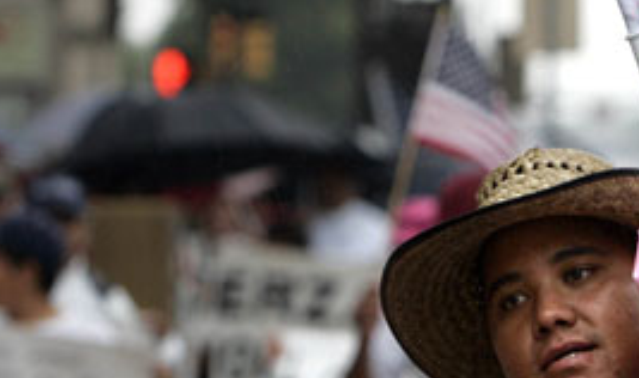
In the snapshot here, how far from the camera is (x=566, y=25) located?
19386mm

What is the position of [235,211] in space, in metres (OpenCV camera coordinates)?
(-0.68, 0.19, 17.23)

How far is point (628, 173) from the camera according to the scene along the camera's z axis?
3.02 meters

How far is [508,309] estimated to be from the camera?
309cm

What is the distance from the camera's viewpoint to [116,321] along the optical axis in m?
8.26

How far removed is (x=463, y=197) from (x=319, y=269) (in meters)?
4.94

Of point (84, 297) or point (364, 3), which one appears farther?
point (364, 3)

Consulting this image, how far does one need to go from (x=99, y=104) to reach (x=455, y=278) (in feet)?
37.9

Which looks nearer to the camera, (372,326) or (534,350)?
(534,350)

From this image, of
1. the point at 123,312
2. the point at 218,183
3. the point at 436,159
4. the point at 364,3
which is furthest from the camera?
the point at 364,3

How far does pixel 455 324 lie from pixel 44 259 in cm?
381

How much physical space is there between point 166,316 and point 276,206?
57.1ft

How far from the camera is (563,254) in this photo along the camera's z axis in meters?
3.04

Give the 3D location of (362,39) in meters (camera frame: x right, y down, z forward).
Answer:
(0.56, -1.93, 27.18)

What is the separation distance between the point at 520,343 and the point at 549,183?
0.77ft

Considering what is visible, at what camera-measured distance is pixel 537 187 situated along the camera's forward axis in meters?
3.01

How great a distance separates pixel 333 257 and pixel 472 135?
4974 mm

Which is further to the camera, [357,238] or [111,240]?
[357,238]

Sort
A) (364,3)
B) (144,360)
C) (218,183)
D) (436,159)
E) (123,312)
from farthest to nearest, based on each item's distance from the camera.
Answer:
(364,3)
(218,183)
(436,159)
(123,312)
(144,360)

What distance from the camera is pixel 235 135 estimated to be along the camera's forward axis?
12.7m

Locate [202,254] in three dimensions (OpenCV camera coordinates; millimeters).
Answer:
(-778, 437, 13997)

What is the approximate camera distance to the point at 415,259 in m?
3.23

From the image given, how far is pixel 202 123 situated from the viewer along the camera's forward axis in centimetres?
1254
